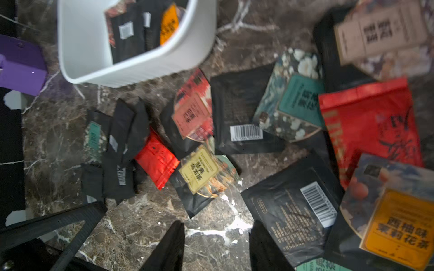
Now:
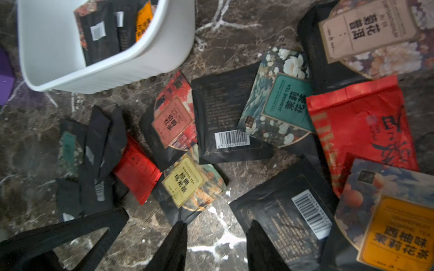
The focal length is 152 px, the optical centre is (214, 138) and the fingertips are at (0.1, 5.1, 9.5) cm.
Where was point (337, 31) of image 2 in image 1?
[351, 34]
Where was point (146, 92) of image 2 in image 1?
[167, 87]
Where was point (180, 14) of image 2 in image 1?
[205, 16]
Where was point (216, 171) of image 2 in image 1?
[230, 162]
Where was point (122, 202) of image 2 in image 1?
[141, 188]
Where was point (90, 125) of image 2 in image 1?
[114, 116]
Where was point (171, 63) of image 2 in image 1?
[193, 61]
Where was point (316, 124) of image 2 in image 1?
[326, 121]
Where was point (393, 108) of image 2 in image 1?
[401, 109]
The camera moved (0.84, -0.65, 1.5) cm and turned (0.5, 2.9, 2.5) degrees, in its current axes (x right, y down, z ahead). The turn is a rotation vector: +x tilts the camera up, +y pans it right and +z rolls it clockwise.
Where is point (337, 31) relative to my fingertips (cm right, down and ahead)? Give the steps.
Same point in image 1: (351, 34)
Lens distortion: small
Corrected for the turn = (351, 34) rotated by (-0.5, -2.9, -2.5) degrees = (333, 35)
Parallax in x = 333 - 337 = -4 px, too small to triangulate
Depth: about 12.1 cm
Right of the camera: about 9.8 cm
Down from the camera: about -8.0 cm
Offset = (right, down, depth) - fingertips = (9.8, -8.0, 12.1) - (0.1, 5.1, 9.5) = (9.7, -13.1, 2.6) cm
Between the fingers? no
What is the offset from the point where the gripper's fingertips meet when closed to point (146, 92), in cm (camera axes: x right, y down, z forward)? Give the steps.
Same point in image 1: (167, 87)
Lens distortion: small
Corrected for the turn = (167, 87) rotated by (-0.5, -2.9, -2.5) degrees = (156, 90)
Parallax in x = 156 - 146 = 10 px
Pixels from centre = 156 - 214 = -58 px
Depth = (focal length * move right - pixels from centre * move ahead) / parallax = (152 * 0.84 - (-58) * 1.5) / 10 = (127.68 - (-87)) / 10 = 214.68 / 10 = 21.5 cm
Right of the camera: about -9.7 cm
Down from the camera: about -6.1 cm
Offset = (right, down, depth) - fingertips = (-9.7, -6.1, 21.5) - (0.1, 5.1, 9.5) = (-9.8, -11.2, 12.0) cm
Between the fingers? no
